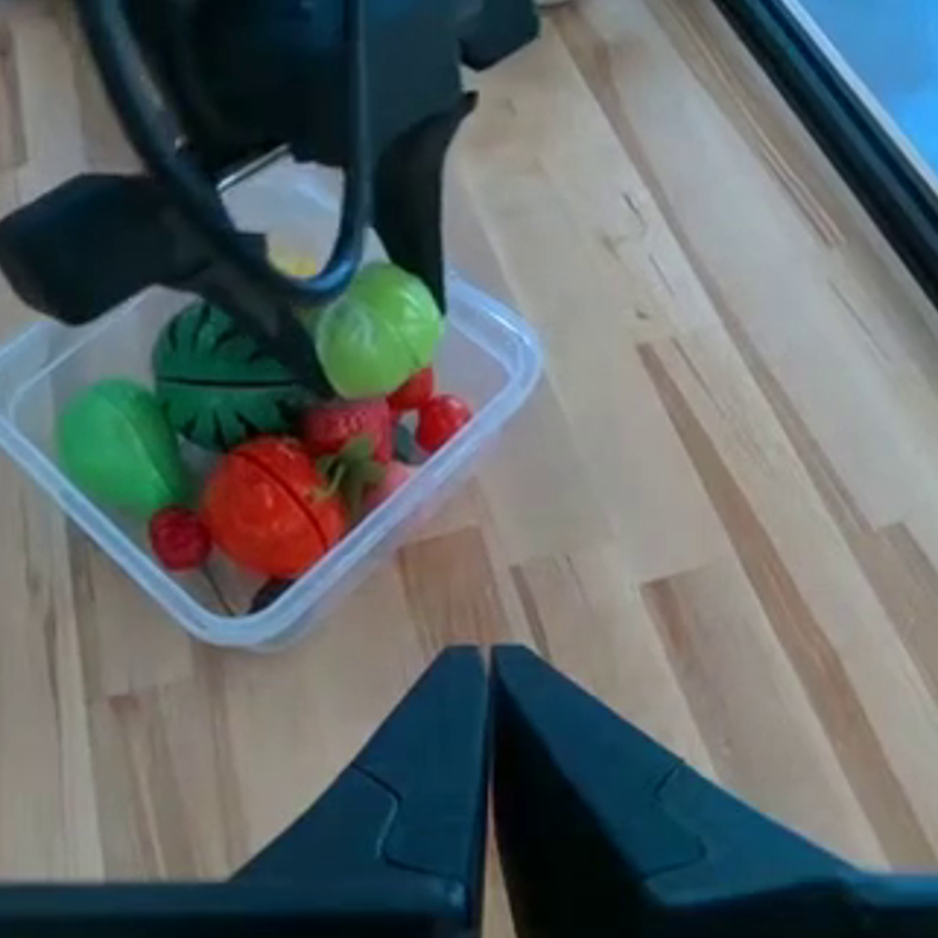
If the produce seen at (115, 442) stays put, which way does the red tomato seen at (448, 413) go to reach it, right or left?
left
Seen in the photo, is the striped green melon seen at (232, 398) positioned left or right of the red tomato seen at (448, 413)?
left
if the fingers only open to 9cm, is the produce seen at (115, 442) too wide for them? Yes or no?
No.
